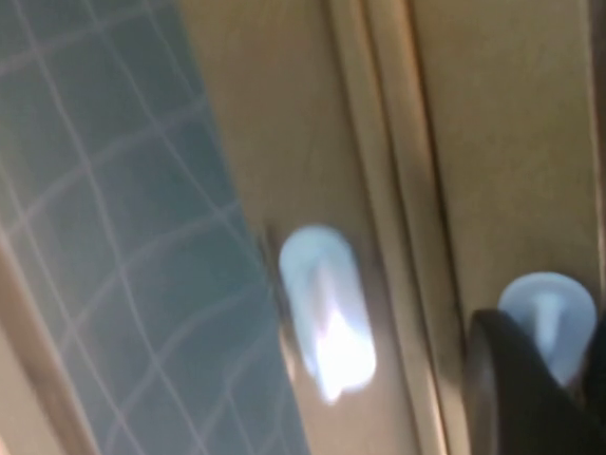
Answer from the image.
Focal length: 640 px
estimated depth of the white knob near (547, 302) = 10.8cm
estimated depth of the point at (559, 454) = 6.6cm
estimated depth of the point at (541, 259) = 11.0cm
estimated depth of the point at (601, 325) = 10.9cm
estimated depth of the point at (510, 343) = 9.9cm
